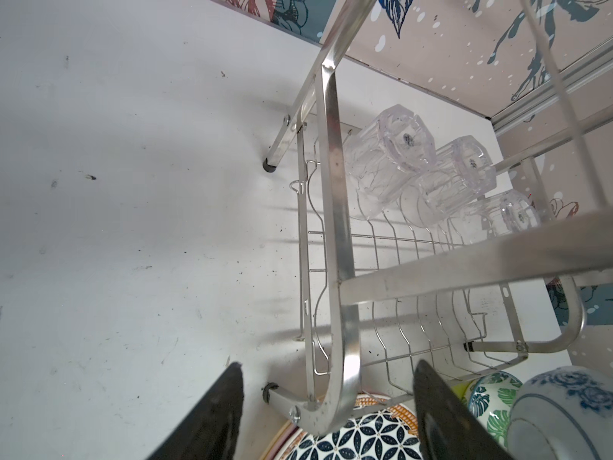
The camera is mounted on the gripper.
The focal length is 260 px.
Hey, can you tell me whether the blue-floral bowl at x=577, y=416 is closer to the camera or farther from it than the dish rack at x=404, y=291? Return JSON.
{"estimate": "farther"}
Would a person carrying the dish rack at x=404, y=291 over to the blue-floral bowl at x=577, y=416 have to move it toward the right or the left side of the photo? Return JSON.
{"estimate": "right"}
which way does the blue-floral bowl at x=577, y=416 move in the image to get to the dish rack at x=404, y=291, up or down? Return JSON.
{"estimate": "up"}
